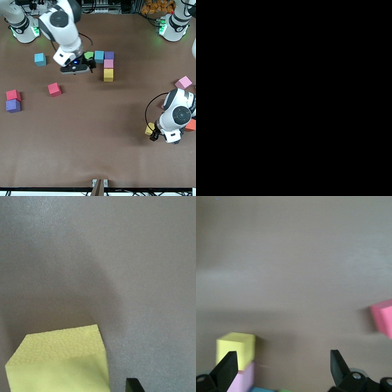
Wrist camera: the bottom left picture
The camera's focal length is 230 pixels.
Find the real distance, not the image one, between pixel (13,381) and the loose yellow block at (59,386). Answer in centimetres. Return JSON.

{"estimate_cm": 2.7}

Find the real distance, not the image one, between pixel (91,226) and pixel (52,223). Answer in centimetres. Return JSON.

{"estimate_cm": 3.1}

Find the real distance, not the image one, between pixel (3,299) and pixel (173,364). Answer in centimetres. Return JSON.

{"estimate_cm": 15.5}

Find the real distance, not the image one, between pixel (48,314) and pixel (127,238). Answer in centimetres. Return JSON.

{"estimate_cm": 8.8}

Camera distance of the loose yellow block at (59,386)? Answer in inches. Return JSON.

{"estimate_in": 5.1}

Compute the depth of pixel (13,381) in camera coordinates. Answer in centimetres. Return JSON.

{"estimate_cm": 12.7}

